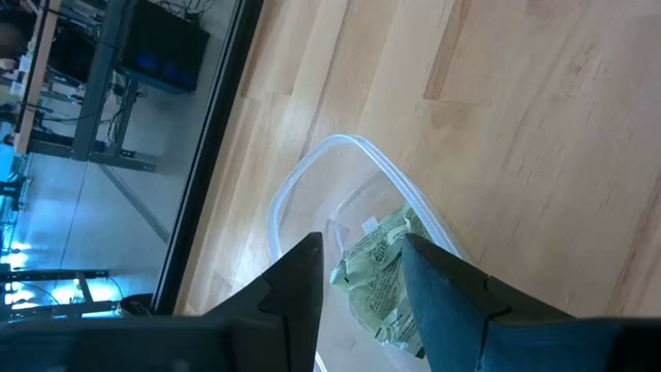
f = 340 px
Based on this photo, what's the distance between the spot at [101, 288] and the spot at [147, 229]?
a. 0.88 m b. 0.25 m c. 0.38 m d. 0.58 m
a
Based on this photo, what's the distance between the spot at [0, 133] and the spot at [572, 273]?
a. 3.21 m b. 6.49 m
a
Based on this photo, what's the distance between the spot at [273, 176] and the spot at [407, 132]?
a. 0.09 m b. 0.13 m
b
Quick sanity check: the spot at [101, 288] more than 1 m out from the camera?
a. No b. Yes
b
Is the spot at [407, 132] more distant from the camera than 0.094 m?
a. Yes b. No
a
